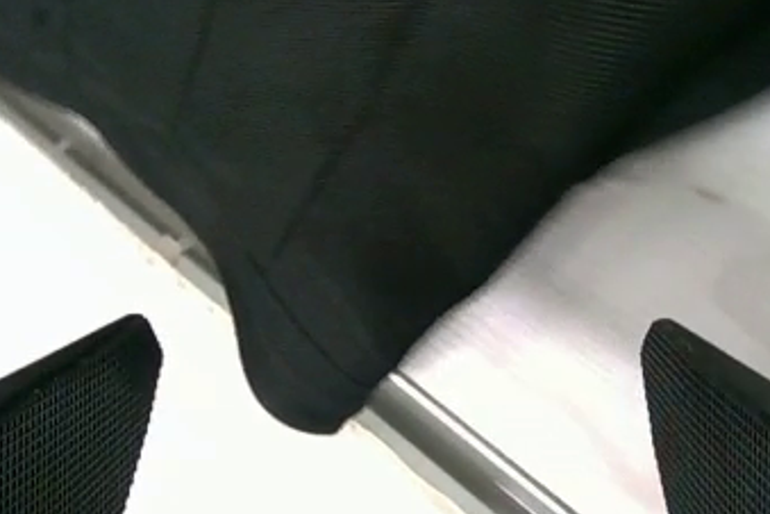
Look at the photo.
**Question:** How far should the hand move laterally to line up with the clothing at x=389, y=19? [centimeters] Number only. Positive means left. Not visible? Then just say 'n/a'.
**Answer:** 0.2

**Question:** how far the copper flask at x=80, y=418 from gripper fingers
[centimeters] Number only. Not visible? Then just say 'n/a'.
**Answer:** n/a

